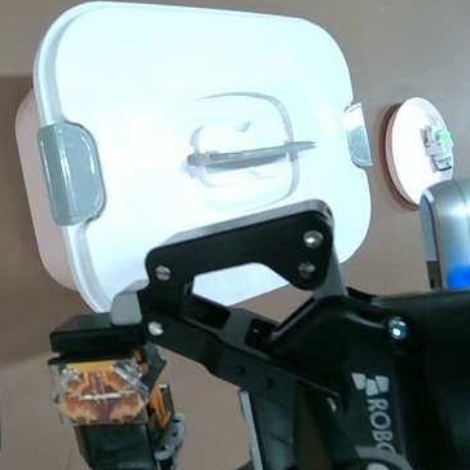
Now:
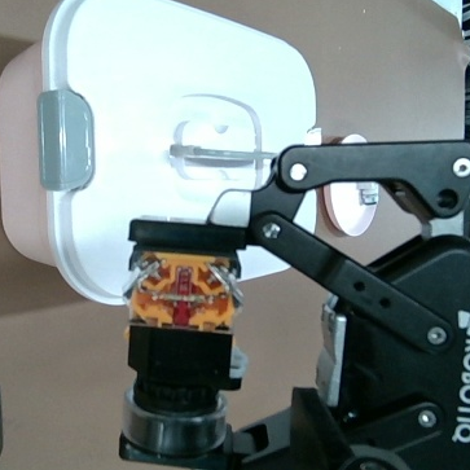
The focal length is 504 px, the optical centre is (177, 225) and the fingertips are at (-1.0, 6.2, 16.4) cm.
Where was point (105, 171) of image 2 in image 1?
[119, 195]
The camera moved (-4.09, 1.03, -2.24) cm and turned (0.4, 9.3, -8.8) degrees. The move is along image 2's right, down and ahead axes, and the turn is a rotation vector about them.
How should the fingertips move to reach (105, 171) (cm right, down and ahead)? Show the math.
Match in image 1: (119, 195)
Lens distortion: small
Without the rotation = (119, 195) rotated by (-0.4, -9.3, 8.8) degrees = (39, 182)
Shift in x = 39 − 105 = -66 px
Pixels from centre = 39 − 177 = -138 px
Depth = (focal length × move right − pixels from centre × move ahead) ÷ shift = (504 × (-4.09) − (-138) × (-2.24)) ÷ (-66) = (-2061.36 − 309.12) ÷ (-66) = -2370.48 ÷ (-66) = 35.9 cm
Right of the camera = (x − centre x) × depth ÷ focal length = (105 − 177) × 35.9 ÷ 504 = -5.1 cm
Down from the camera = (y − centre y) × depth ÷ focal length = (171 − 225) × 35.9 ÷ 504 = -3.8 cm
Offset = (right, down, depth) − fingertips = (-5.1, -3.8, 35.9) − (-1.0, 6.2, 16.4) = (-4.1, -10.0, 19.5) cm
Between the fingers? no
